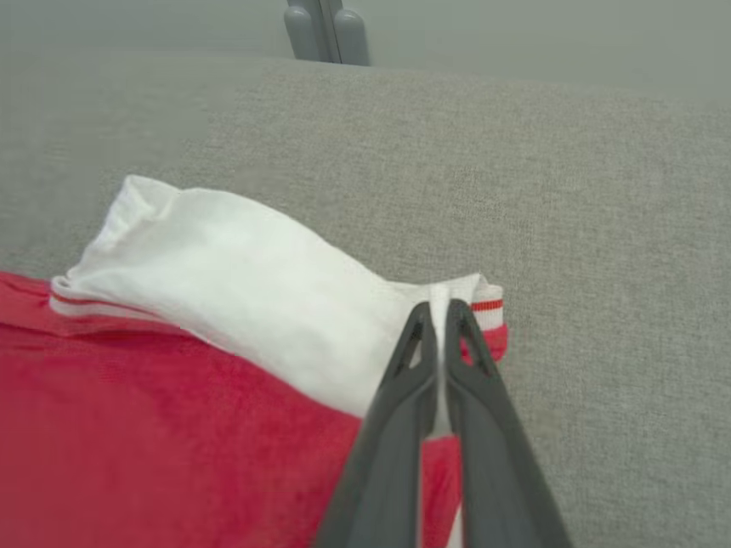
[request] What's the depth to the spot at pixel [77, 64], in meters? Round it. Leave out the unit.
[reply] 0.33
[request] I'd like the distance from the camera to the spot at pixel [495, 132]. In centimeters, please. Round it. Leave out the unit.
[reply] 25
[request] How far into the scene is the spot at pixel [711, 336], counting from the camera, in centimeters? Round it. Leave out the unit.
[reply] 17
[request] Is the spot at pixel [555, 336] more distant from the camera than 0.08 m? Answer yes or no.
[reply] Yes
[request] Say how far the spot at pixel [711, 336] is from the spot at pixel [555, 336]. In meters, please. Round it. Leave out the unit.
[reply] 0.07
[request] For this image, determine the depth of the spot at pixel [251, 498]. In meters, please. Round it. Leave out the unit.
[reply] 0.16
